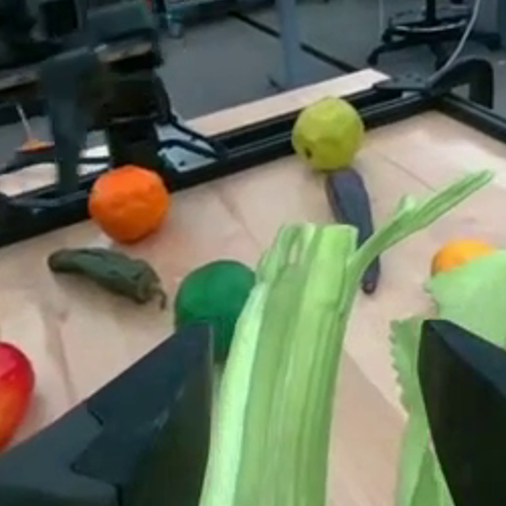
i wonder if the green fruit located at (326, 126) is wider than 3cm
yes
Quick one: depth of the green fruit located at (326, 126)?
64.8cm from the camera.
